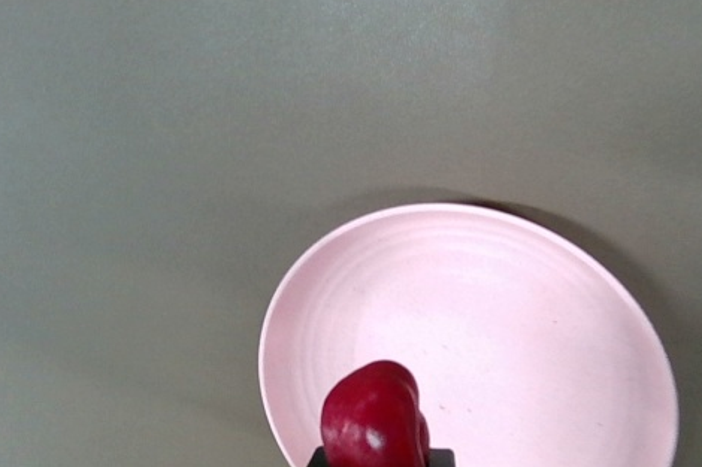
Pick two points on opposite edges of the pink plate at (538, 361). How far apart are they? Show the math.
Real size ≈ 19.2 cm
Edges: (271, 303), (677, 428)
Size in the image = sqrt((677 - 271)^2 + (428 - 303)^2) = 425 px
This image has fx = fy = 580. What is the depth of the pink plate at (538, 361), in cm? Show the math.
Distance from the camera = focal length * real size / size in the image = 580 * 19.2 / 425 = 26.2 cm
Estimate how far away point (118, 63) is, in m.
0.291
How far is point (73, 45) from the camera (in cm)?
29.5
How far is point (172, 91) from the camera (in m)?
0.288
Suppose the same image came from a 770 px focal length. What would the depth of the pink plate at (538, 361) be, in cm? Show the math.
Distance from the camera = focal length * real size / size in the image = 770 * 19.2 / 425 = 34.8 cm
